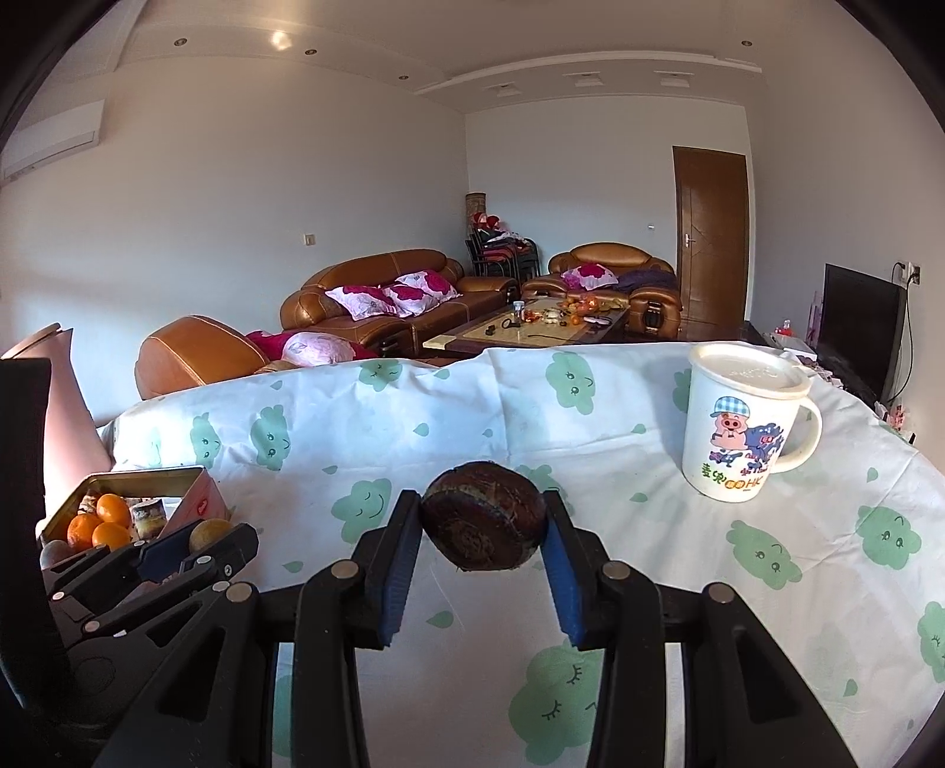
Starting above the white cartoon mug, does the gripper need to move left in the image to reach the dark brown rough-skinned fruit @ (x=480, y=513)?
yes
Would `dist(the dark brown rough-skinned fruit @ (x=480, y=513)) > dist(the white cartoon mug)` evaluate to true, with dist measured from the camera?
no
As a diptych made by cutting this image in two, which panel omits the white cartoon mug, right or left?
left
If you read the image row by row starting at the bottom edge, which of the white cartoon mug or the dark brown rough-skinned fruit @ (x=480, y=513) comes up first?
the dark brown rough-skinned fruit
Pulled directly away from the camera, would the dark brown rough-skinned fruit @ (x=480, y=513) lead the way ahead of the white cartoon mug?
no
